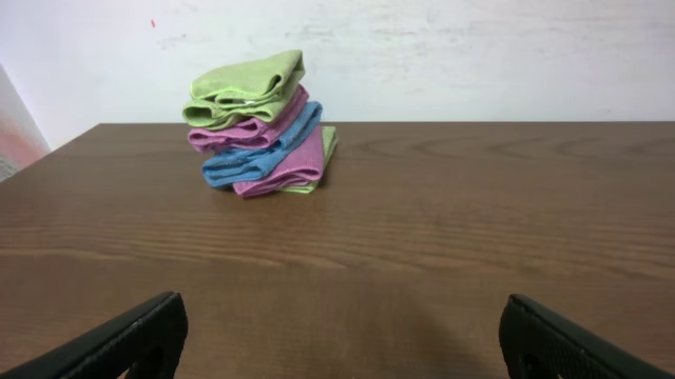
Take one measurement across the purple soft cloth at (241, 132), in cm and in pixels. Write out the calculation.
Real span ≈ 14.0 cm
Edges: (198, 150), (302, 108)
Span in pixels = √((302 − 198)² + (150 − 108)²) = 112 px
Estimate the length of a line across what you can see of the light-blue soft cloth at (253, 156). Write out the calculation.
Real span ≈ 16.7 cm
Edges: (208, 183), (317, 121)
Span in pixels = √((317 − 208)² + (183 − 121)²) = 125 px
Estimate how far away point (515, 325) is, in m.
0.088
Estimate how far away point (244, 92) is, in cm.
38.0
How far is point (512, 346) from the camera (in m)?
0.089
